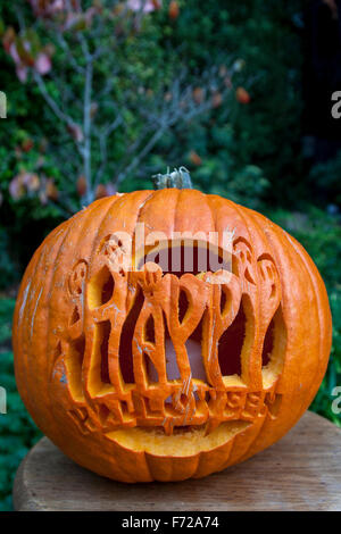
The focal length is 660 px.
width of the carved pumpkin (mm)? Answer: 313 mm, roughly.
